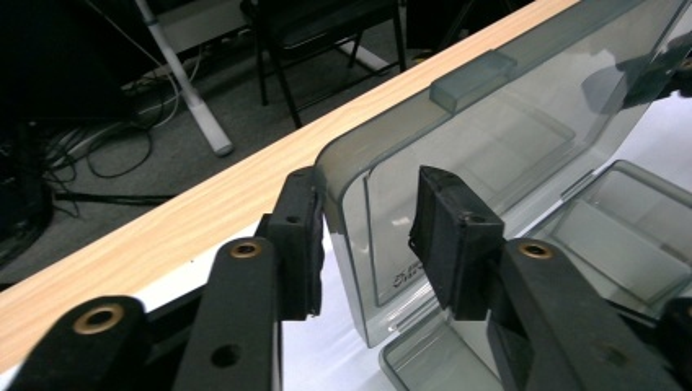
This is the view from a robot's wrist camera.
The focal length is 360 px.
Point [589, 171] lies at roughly twenty-three centimetres from the camera.
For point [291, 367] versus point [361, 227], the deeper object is point [291, 367].
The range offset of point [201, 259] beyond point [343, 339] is five centimetres.
